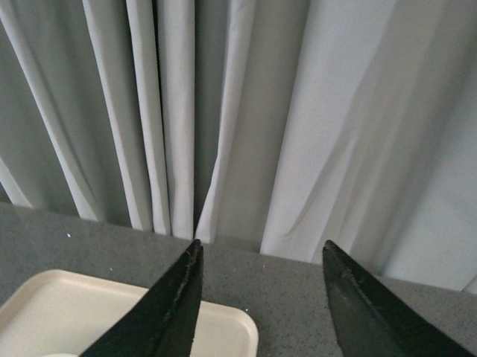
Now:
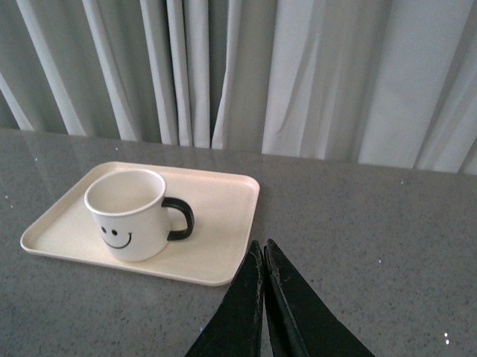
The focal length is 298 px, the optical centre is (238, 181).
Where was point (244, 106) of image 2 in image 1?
[240, 196]
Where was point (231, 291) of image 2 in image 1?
on the gripper
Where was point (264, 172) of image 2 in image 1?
[264, 293]
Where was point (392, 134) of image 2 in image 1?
[442, 254]
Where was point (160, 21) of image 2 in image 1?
[126, 87]
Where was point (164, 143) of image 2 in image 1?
[134, 227]
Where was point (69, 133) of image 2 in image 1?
[12, 202]
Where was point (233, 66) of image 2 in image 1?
[228, 153]
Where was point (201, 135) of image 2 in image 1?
[182, 225]
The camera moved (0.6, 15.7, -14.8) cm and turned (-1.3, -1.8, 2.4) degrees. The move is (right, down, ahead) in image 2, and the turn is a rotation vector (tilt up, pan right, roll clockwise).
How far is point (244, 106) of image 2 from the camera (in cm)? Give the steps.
Same point in image 1: (240, 196)
Lens distortion: small
With the camera's turn undone = (240, 196) rotated by (1.3, 1.8, -2.4) degrees = (250, 189)
Shift in y = 189 - 106 = 83 px
Pixels from centre = 189 - 181 = 8 px
Depth = (focal length · move down - pixels from centre · move ahead) / shift = (298 · 15.7 - 8 · (-14.8)) / 83 = (4678.6 - (-118.4)) / 83 = 4797 / 83 = 57.8 cm
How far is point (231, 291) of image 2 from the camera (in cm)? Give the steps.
Same point in image 1: it moves with the camera, so can't triangulate
Depth by eye ≈ 7.3 cm
